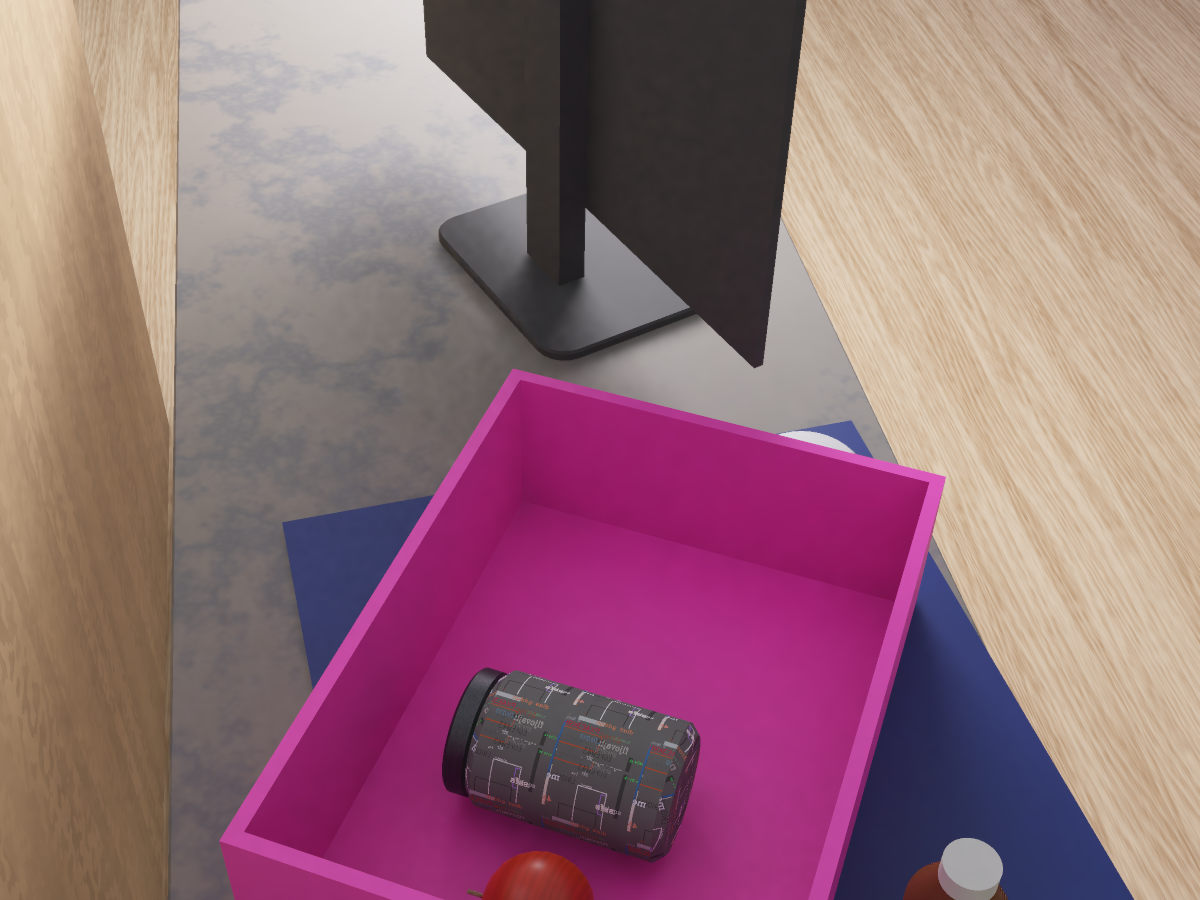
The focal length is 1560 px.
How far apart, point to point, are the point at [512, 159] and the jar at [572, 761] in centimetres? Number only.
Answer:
75.8
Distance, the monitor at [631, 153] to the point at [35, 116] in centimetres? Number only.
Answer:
75.0
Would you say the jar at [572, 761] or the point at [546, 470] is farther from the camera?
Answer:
point at [546, 470]
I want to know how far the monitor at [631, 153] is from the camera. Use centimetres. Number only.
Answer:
119.3
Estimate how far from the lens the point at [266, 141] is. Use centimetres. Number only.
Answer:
150.2
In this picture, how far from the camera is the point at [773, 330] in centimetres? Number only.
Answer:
130.6
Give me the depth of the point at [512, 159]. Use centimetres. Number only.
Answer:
148.8
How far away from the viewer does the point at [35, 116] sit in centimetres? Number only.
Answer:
161.5
